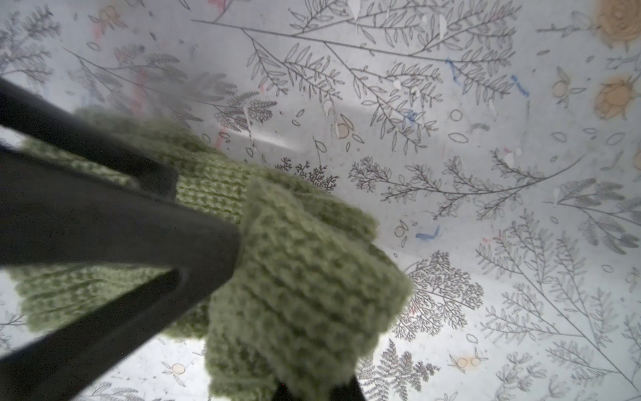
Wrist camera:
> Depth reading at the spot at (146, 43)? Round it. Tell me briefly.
Roughly 12 centimeters from the viewpoint.
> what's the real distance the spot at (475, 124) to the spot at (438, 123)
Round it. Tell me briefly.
Best guess: 2 centimeters.
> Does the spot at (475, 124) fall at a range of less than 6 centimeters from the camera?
No.
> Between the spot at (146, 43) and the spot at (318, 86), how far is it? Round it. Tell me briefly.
Approximately 9 centimeters.
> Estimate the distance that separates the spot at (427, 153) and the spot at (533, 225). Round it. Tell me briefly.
Roughly 8 centimeters in a straight line.
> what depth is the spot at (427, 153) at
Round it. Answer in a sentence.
I'd estimate 13 centimeters.
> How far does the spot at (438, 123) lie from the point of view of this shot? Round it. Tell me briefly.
Around 12 centimeters.
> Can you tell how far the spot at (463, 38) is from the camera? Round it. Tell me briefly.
Looks like 12 centimeters.
